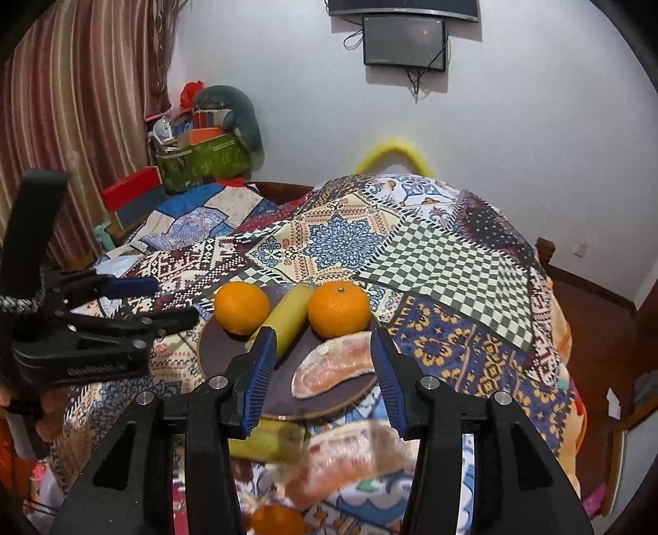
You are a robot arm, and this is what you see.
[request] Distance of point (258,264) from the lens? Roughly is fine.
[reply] About 15 in.
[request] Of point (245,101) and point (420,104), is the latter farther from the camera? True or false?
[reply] False.
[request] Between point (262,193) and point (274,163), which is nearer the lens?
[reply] Point (262,193).
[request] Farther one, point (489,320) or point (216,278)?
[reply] Point (216,278).
